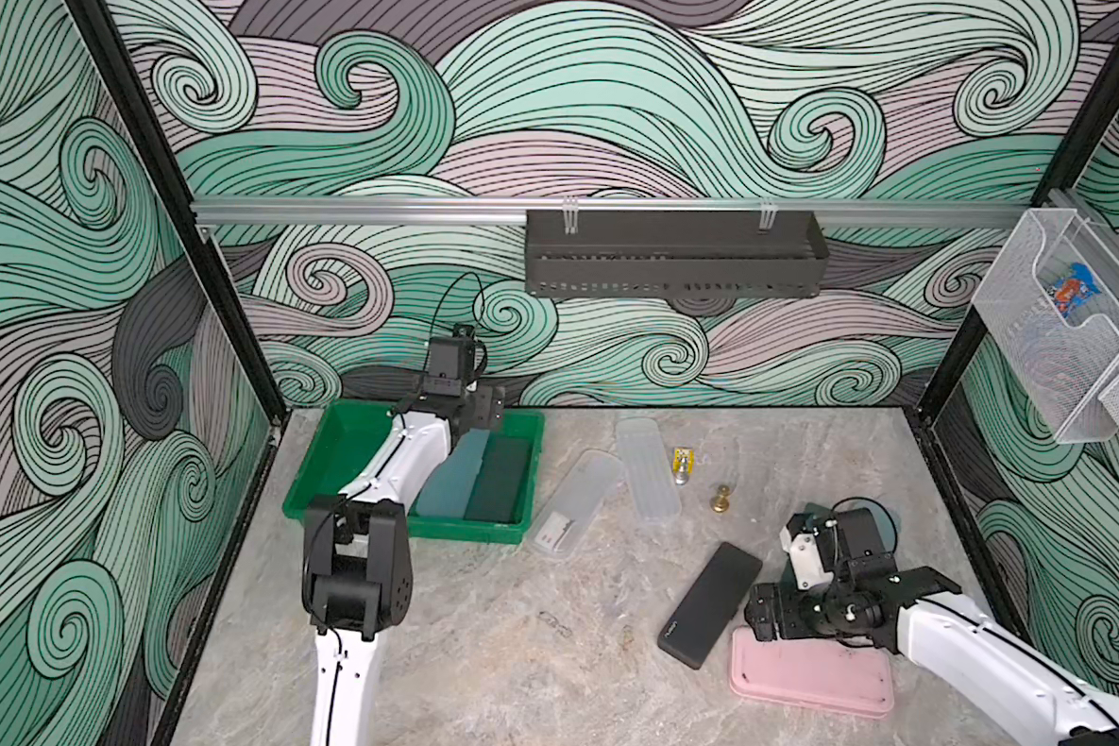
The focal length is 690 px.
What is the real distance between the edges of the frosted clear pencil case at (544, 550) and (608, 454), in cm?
21.0
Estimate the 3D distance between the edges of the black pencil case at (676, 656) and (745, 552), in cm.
19.2
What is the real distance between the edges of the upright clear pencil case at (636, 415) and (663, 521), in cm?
20.7
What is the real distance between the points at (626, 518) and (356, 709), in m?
0.54
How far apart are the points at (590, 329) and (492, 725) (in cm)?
64.3
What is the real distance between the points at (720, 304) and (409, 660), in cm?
72.8
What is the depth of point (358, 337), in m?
1.16
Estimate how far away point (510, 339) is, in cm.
117.4
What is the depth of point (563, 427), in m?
1.22
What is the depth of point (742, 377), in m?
1.23
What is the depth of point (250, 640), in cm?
95.5
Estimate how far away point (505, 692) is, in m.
0.91
